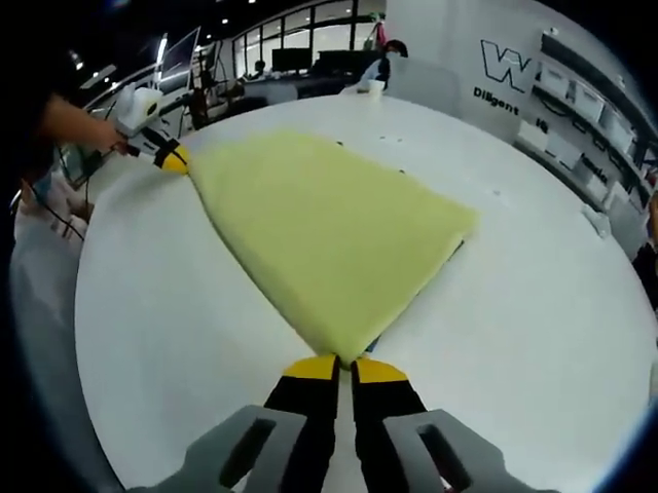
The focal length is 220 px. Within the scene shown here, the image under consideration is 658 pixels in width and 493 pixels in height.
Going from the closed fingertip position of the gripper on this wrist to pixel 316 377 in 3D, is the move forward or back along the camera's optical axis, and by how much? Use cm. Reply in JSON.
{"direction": "back", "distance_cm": 4.4}

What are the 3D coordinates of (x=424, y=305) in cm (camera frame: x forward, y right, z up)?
(15.0, 6.2, -3.6)

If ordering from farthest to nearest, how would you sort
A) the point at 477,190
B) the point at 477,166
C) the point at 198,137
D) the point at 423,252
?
1. the point at 198,137
2. the point at 477,166
3. the point at 477,190
4. the point at 423,252

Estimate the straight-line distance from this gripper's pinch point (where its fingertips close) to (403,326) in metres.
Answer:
0.035

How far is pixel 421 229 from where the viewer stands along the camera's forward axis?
177 millimetres

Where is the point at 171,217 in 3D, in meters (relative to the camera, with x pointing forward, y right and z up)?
(0.202, -0.206, 0.048)

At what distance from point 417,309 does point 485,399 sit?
8.9cm

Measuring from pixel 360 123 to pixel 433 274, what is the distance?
416 mm

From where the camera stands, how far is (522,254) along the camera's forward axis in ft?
0.625

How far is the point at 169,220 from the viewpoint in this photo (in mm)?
199

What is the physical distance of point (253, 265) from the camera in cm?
15.6

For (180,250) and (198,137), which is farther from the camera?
(198,137)

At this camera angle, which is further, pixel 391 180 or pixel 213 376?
pixel 391 180

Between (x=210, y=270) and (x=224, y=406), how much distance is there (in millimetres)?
108

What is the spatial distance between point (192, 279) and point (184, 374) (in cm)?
7.9

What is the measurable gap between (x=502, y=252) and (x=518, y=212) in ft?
0.430

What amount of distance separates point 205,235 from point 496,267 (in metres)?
0.289

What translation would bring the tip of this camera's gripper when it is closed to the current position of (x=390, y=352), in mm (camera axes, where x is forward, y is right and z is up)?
(0, 20, -6)

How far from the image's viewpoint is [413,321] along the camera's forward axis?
142mm

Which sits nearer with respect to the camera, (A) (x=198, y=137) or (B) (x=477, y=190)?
(B) (x=477, y=190)

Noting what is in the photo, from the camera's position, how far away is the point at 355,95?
0.757 meters

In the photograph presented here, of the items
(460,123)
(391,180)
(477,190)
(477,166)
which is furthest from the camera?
(460,123)

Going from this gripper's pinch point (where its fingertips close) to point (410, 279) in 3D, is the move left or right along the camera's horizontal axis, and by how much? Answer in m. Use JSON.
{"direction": "right", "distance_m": 0.035}

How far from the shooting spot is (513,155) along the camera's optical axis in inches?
18.32

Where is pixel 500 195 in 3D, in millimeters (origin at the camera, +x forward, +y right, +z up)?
(270, 255, 98)

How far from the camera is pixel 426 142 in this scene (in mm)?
376

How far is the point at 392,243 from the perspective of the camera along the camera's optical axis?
0.164 meters
